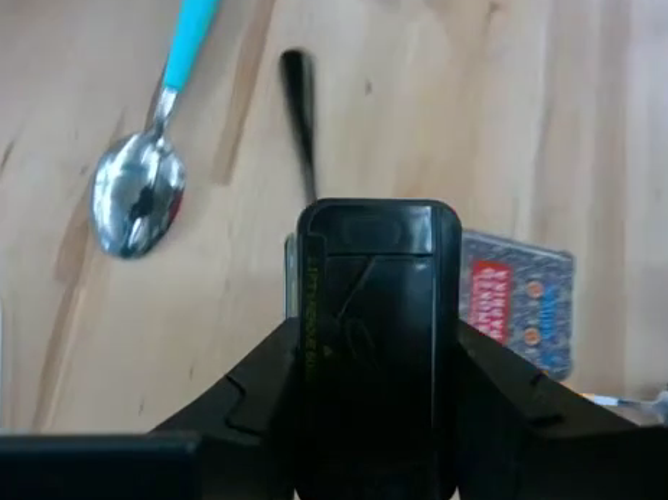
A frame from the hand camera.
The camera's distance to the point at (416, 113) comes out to 27.5 centimetres.
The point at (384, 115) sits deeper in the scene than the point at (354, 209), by 18.3 centimetres.
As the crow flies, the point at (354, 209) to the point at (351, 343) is 2.4 centimetres.
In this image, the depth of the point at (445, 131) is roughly 27.8 centimetres.
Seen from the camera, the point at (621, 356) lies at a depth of 29.0 centimetres.
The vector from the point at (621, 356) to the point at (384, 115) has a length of 20.7 centimetres.
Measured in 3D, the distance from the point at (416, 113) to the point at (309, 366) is 22.4 centimetres.
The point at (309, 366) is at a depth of 8.2 centimetres.
